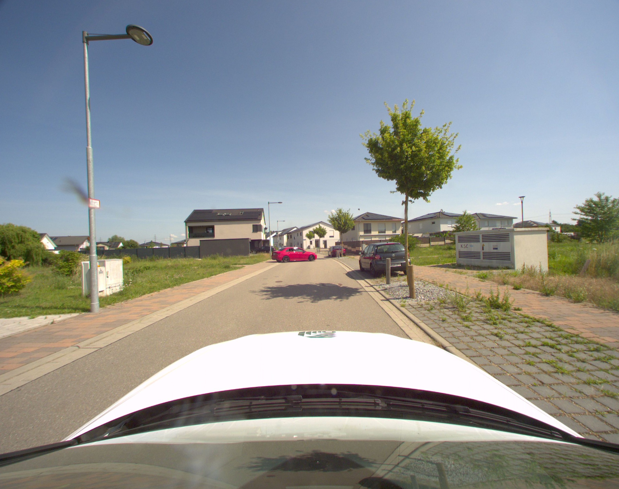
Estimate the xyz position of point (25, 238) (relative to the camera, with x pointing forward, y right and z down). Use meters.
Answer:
(32.20, -40.08, -0.67)

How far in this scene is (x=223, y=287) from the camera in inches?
329

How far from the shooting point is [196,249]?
39627 millimetres

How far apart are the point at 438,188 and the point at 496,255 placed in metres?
5.89

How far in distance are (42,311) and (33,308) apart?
2.10 ft

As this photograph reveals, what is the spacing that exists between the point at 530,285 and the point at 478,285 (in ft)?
3.96

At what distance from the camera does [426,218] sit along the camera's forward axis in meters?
51.7

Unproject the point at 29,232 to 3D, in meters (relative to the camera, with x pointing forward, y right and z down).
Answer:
(32.84, -40.25, -1.47)

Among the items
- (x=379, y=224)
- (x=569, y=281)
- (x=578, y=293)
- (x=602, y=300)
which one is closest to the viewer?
(x=602, y=300)

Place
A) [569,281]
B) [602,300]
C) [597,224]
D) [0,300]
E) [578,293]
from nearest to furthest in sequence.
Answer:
[602,300] < [578,293] < [569,281] < [0,300] < [597,224]

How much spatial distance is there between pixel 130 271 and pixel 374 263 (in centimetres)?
1025

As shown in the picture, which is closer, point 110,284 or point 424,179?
point 424,179

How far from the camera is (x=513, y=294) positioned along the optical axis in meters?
5.64

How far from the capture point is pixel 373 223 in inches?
1842

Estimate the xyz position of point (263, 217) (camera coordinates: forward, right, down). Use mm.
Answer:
(48757, -10686, -5268)

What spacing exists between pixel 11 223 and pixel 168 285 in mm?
44060

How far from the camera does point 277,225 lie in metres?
46.3

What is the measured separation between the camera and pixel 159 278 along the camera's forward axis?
1055 cm

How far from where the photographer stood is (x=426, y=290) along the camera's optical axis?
21.0ft

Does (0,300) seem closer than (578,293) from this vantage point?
No

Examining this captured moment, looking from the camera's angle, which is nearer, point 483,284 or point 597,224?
point 483,284

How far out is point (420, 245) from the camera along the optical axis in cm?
2710

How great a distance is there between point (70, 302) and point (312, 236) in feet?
191
